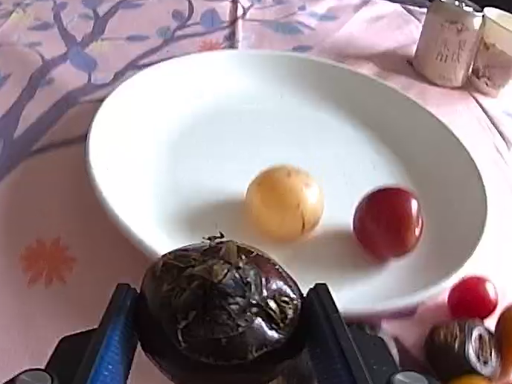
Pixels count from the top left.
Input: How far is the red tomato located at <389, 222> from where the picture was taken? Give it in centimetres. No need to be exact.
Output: Depth: 23 cm.
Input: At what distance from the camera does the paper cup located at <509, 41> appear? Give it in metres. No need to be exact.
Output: That's 0.39 m.
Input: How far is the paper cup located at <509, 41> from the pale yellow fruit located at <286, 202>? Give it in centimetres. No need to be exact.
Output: Best guess: 34 cm.
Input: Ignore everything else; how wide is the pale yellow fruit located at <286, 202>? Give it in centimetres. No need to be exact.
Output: The pale yellow fruit located at <286, 202>: about 4 cm.
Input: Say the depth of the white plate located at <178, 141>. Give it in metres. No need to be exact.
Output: The white plate located at <178, 141> sits about 0.32 m away.
